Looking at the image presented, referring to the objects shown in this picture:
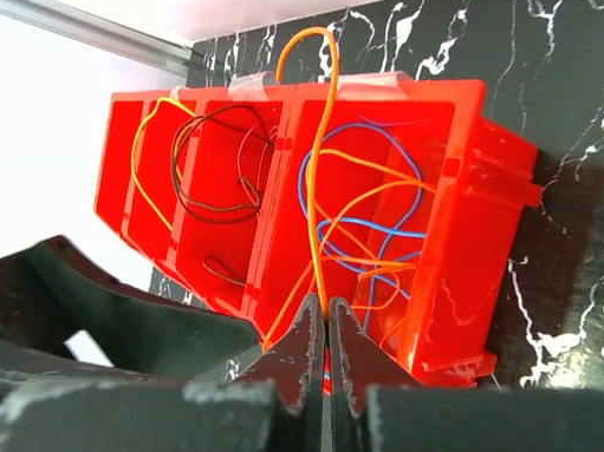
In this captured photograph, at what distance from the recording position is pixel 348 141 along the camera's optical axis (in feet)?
0.928

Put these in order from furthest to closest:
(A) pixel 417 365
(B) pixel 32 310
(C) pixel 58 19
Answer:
(C) pixel 58 19, (B) pixel 32 310, (A) pixel 417 365

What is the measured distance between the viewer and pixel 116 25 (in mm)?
568

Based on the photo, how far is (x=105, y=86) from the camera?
59.3 centimetres

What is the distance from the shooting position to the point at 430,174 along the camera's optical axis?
0.911 ft

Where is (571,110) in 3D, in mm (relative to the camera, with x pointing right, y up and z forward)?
(133, 57, 220)

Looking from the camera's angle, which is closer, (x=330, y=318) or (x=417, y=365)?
(x=330, y=318)

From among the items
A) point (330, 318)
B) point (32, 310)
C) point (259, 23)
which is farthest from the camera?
point (259, 23)

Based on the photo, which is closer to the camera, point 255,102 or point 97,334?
point 97,334

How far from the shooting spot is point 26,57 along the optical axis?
1.776 feet

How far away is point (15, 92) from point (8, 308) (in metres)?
0.425

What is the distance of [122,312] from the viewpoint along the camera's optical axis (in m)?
0.235

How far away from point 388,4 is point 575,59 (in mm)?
150

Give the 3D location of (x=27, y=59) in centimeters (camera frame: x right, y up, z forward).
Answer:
(-30.6, 18.6, 54.3)

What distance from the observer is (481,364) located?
22.0 centimetres

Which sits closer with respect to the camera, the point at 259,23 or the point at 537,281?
the point at 537,281

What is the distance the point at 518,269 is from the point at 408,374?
0.572ft

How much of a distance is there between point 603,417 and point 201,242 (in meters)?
0.357

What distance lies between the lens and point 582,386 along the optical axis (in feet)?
0.679

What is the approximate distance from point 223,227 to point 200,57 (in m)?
0.279

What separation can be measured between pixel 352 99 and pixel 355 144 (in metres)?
0.060

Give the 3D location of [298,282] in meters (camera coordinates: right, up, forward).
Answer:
(-0.002, -0.035, 0.283)

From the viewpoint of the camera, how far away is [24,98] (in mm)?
547
